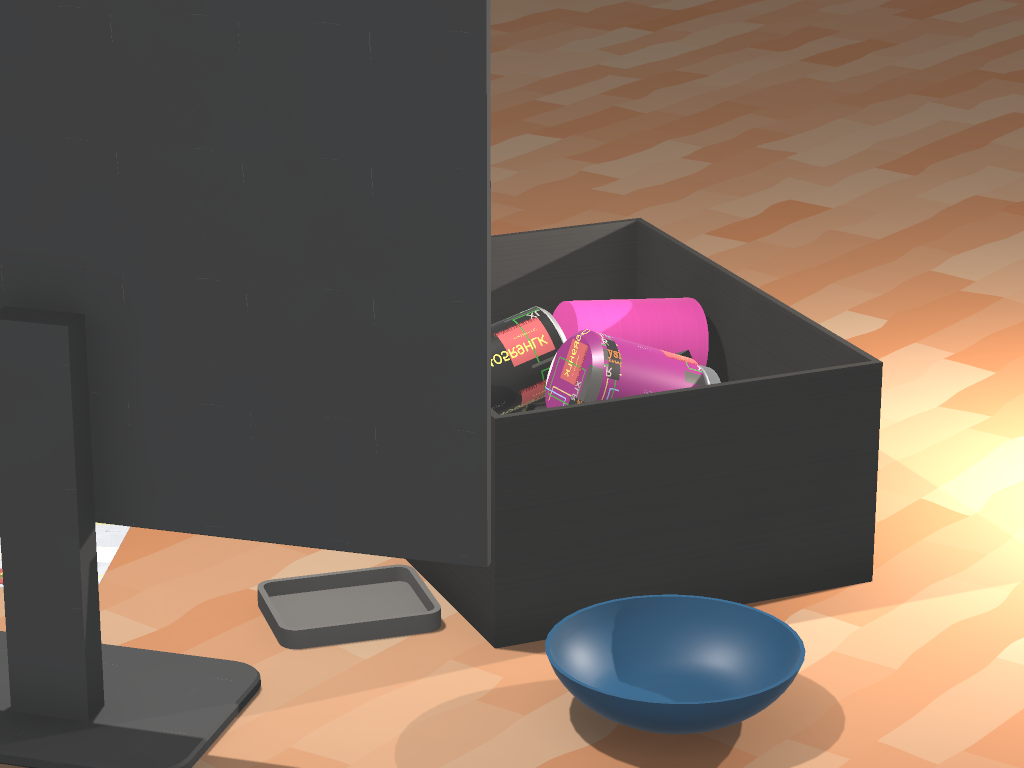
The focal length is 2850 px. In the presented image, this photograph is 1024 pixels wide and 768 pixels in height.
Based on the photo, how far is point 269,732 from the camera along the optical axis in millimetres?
1857

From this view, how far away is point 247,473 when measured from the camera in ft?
5.862

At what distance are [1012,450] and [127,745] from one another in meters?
0.861

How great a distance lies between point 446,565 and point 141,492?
30.8 cm

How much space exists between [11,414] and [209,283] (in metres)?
0.157

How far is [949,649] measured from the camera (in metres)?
1.980

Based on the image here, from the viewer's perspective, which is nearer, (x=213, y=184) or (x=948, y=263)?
(x=213, y=184)

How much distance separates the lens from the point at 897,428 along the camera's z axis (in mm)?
2394

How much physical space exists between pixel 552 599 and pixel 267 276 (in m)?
0.373

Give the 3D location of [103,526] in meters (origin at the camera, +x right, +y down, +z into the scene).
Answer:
(-0.313, 0.109, 2.187)

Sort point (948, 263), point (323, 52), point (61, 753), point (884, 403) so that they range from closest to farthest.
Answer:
1. point (323, 52)
2. point (61, 753)
3. point (884, 403)
4. point (948, 263)

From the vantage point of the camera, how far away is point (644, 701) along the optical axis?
180.1 centimetres

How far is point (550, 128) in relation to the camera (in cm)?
334.2

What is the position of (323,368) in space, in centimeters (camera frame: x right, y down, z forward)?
(-11.5, -0.9, 174.8)

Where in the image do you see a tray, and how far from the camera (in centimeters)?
(348,606), 203.9 centimeters

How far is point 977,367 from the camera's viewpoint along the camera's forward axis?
254.1 centimetres

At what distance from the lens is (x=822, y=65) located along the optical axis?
11.969 ft

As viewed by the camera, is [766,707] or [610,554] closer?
[766,707]
